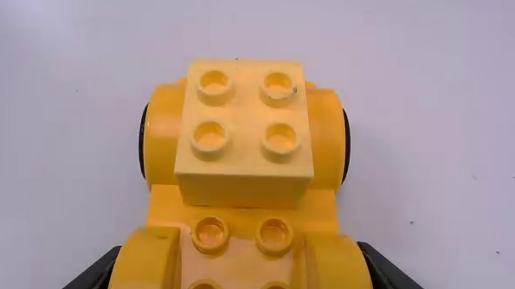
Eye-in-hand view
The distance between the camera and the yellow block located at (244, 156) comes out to 8.1 cm.
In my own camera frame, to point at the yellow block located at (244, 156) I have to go up.
